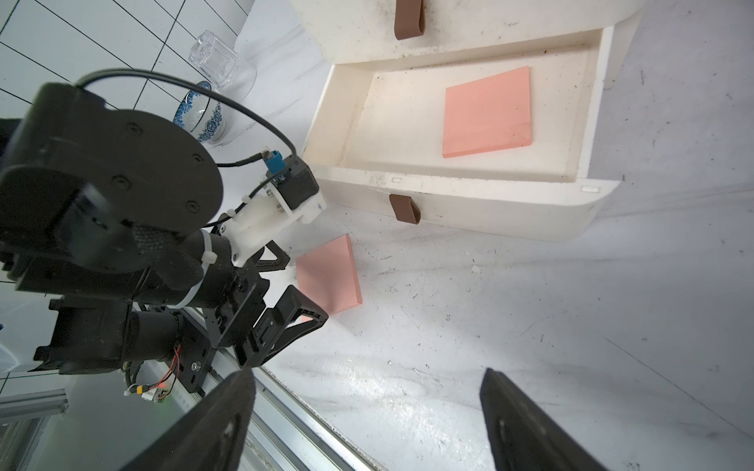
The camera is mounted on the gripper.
the brown tab handle at pixel x=412, y=18 horizontal side vs hand - Right
measured depth of the brown tab handle at pixel x=412, y=18 - 189 mm
